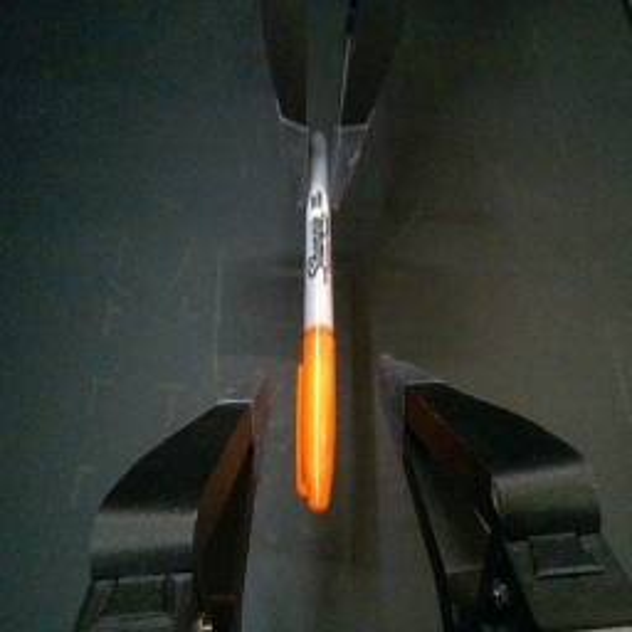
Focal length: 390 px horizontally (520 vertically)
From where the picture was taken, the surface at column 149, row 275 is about 27.7 centimetres away.
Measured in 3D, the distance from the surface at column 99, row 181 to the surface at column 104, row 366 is 11.9 centimetres.
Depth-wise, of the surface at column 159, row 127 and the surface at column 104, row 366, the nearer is the surface at column 104, row 366.
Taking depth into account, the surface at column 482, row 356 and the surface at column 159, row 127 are 28.9 centimetres apart.
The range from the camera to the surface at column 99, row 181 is 30.1 centimetres.
